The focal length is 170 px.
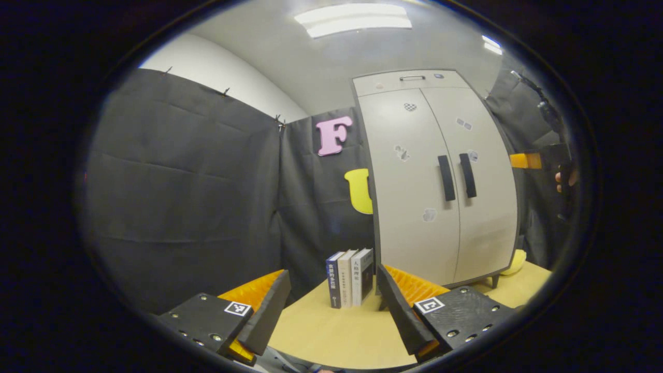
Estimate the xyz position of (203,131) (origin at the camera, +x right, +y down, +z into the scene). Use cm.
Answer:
(-73.7, -37.2, 70.0)

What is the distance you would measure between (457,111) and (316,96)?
2.467 m

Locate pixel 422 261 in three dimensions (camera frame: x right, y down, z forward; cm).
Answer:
(30.4, 27.2, 43.1)

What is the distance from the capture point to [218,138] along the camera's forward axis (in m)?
0.810

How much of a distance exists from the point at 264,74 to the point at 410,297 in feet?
8.633

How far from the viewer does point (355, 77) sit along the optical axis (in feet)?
2.050

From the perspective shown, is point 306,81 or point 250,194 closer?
point 250,194

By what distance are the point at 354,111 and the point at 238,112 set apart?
0.915 meters

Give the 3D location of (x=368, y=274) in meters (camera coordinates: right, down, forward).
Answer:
(0.170, 0.438, 0.636)

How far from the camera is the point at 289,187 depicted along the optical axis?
1227 millimetres

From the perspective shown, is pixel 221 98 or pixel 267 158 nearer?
pixel 221 98

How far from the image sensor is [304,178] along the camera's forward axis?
1244mm

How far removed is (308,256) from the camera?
3.714 ft

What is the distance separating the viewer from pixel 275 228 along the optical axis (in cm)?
112.3

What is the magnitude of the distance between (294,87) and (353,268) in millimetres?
2660

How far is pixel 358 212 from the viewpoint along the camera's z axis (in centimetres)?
106.3

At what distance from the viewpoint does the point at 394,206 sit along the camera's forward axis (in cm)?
49.8

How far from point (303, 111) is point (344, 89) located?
2.720 ft

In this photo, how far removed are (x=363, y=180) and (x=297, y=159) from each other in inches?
22.44

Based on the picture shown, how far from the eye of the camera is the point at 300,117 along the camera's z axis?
2412 mm

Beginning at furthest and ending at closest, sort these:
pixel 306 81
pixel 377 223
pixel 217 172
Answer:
pixel 306 81 → pixel 217 172 → pixel 377 223

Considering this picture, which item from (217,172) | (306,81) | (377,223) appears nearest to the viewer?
(377,223)

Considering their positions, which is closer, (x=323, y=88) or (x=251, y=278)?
(x=251, y=278)
